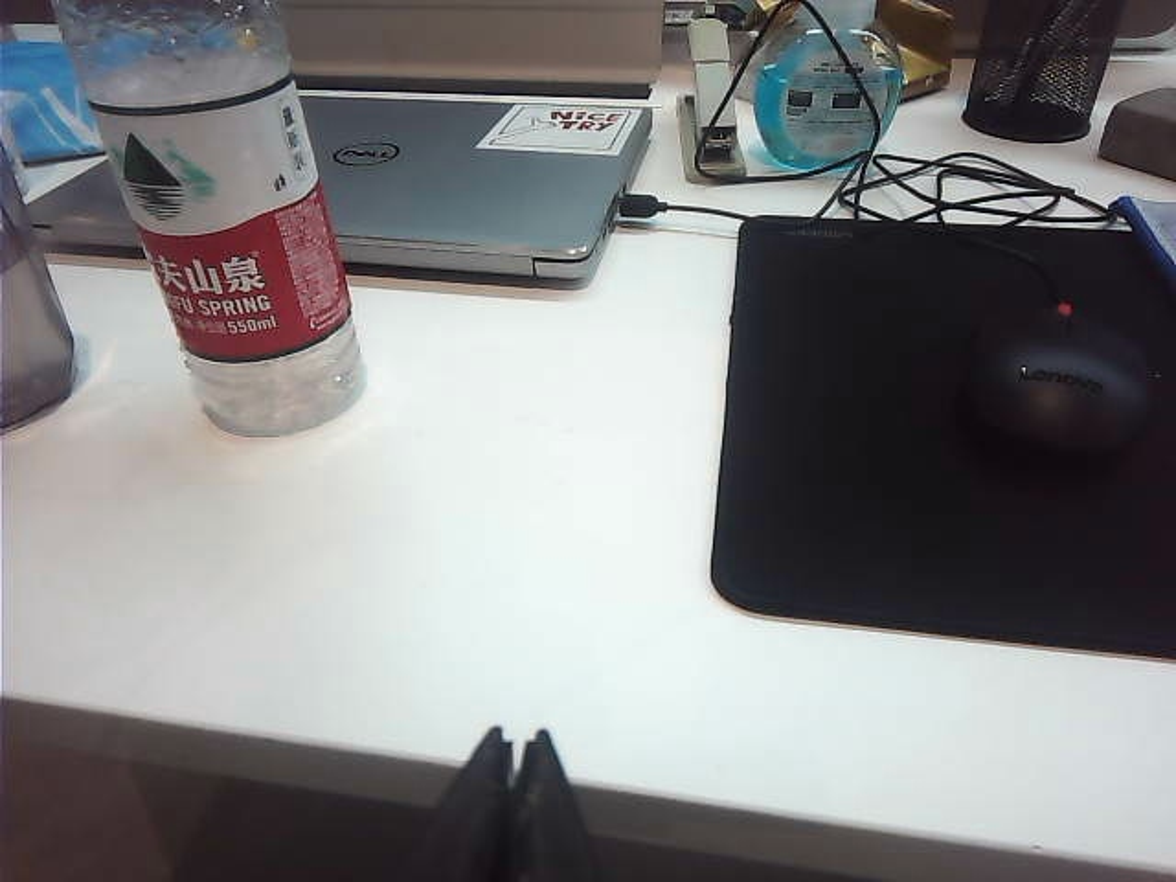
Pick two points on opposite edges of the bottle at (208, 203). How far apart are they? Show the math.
True span ≈ 6.0 cm
Opposite edges: (141, 229), (313, 165)
Apparent span = √((313 − 141)² + (229 − 165)²) = 184 px
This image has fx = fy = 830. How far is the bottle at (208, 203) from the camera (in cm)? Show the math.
Distance from the camera = focal length × true span / apparent span = 830 × 6.0 / 184 = 27.1 cm
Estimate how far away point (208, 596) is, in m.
0.266
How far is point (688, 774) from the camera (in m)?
0.213
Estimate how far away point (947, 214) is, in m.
0.471
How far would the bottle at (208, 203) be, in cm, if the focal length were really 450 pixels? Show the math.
Distance from the camera = focal length × true span / apparent span = 450 × 6.0 / 184 = 14.7 cm
